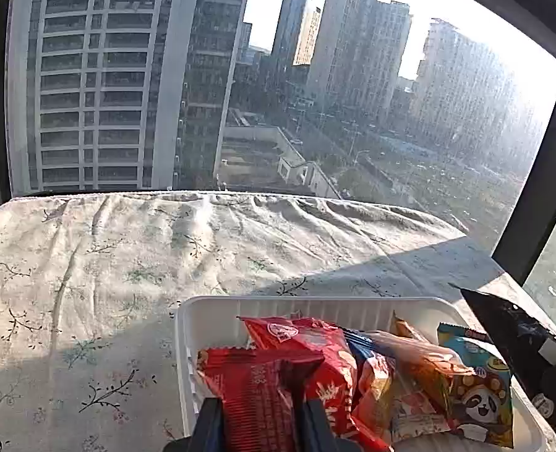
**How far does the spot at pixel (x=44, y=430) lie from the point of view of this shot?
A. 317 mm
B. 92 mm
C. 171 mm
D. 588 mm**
C. 171 mm

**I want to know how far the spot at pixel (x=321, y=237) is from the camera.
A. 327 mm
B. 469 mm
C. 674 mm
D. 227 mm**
B. 469 mm

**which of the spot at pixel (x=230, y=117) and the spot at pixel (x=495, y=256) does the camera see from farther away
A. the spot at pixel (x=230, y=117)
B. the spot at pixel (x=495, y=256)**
B. the spot at pixel (x=495, y=256)

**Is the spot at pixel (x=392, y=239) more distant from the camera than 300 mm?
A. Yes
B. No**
A. Yes

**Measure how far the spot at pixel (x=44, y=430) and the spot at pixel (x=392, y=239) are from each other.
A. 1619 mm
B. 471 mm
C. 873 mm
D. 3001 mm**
B. 471 mm

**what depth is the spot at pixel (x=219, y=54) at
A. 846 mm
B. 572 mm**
B. 572 mm

